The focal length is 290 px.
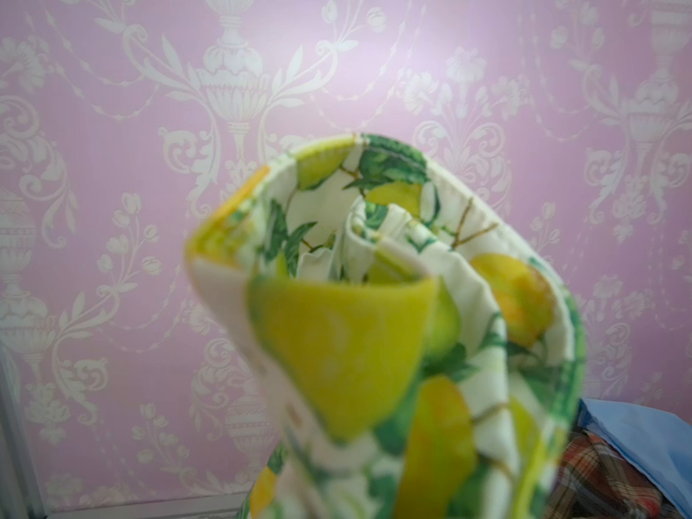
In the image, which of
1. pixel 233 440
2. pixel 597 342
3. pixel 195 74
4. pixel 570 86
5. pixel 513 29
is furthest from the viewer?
pixel 597 342

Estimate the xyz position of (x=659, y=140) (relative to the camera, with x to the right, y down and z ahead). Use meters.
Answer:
(0.447, -0.159, 0.411)

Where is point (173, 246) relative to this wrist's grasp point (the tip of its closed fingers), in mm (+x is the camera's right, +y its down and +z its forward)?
(-219, -65, 277)

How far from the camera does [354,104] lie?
355mm

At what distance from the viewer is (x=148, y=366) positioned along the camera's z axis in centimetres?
40.7

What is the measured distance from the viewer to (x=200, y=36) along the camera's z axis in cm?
31.8

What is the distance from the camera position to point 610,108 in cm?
39.2

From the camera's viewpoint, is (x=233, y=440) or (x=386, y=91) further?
(x=233, y=440)

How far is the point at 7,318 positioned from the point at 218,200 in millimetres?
302

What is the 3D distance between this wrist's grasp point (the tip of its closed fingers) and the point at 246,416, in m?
0.42

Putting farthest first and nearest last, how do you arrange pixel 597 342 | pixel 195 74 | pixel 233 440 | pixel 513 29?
pixel 597 342 > pixel 233 440 > pixel 513 29 > pixel 195 74

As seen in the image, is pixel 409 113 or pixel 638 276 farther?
pixel 638 276

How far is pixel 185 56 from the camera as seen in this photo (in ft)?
1.05

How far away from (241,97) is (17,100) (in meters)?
0.24

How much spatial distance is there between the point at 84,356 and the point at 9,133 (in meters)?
0.26

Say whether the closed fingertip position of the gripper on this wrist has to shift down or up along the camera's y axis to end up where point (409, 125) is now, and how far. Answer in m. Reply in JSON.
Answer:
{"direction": "up", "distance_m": 0.209}

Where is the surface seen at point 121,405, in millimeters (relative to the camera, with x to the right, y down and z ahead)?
(-319, 193, 416)

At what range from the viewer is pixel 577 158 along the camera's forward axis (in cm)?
40.5

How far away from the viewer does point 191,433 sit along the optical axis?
0.44m

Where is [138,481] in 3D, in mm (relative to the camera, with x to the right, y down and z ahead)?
(-316, 315, 448)

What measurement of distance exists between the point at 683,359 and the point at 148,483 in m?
0.93

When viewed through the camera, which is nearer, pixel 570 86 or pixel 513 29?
pixel 513 29

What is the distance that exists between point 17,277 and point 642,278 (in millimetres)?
889

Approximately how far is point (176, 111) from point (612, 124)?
22.37 inches

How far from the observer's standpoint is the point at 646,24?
1.210 feet

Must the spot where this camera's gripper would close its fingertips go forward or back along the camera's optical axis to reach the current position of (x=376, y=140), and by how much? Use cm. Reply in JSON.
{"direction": "back", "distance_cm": 2.3}

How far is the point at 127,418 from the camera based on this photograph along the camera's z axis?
421 millimetres
